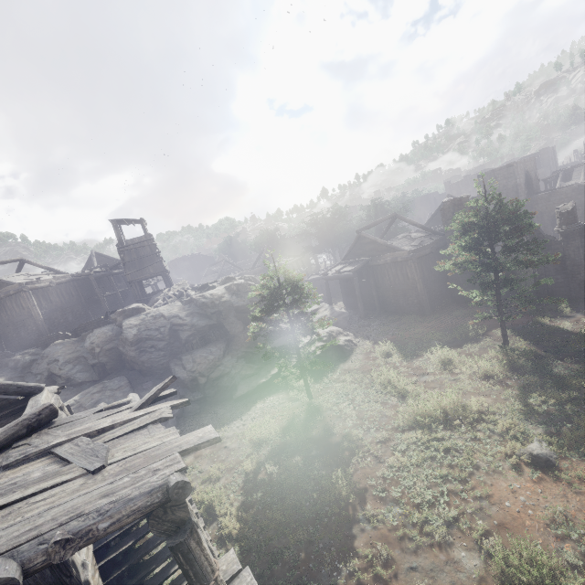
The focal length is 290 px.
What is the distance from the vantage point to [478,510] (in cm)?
816

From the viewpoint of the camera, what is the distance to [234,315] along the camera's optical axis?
846 inches

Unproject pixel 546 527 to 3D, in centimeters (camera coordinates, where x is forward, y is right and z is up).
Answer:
(741, 642, -596)

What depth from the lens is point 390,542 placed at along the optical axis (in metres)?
8.00

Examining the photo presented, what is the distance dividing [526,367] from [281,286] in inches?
474

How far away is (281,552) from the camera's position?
8445 mm

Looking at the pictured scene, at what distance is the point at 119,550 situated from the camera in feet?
23.8

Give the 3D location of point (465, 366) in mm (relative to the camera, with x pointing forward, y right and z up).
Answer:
(15070, 8924, -3838)

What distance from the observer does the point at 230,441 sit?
14.2 m

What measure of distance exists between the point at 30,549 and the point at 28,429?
4112mm

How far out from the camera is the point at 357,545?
26.7ft

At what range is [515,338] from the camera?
16531mm

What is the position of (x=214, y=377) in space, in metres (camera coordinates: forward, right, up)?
(18.39, -4.91, -5.32)

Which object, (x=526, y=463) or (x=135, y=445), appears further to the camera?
(x=526, y=463)

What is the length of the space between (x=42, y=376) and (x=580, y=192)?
53.6 meters

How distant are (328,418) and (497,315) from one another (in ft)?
35.2

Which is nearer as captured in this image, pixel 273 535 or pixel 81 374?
pixel 273 535

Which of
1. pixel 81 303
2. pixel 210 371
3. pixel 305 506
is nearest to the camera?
pixel 305 506

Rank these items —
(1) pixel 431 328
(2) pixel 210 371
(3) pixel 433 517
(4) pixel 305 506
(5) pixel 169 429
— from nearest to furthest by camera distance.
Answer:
(5) pixel 169 429, (3) pixel 433 517, (4) pixel 305 506, (2) pixel 210 371, (1) pixel 431 328

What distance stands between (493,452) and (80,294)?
120 ft

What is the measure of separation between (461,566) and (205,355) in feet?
51.9

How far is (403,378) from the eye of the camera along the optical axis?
15.0 meters

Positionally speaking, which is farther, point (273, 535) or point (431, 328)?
point (431, 328)
